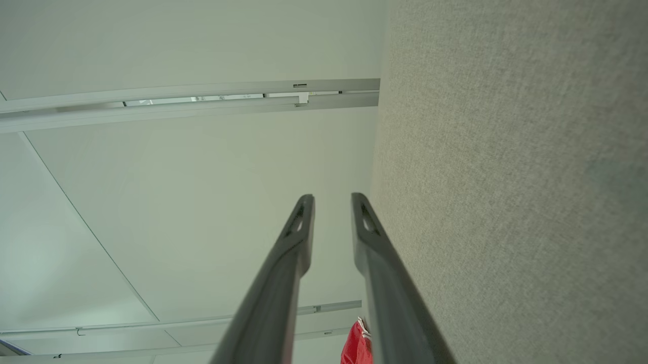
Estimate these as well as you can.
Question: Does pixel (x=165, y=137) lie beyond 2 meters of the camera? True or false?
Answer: False.

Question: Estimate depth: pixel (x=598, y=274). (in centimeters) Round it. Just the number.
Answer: 10

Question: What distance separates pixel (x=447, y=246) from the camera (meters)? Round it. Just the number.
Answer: 0.22

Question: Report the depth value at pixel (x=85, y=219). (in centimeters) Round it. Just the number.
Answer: 84

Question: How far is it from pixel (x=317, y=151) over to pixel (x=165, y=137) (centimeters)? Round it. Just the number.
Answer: 44

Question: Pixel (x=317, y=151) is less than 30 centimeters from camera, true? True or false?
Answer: False.

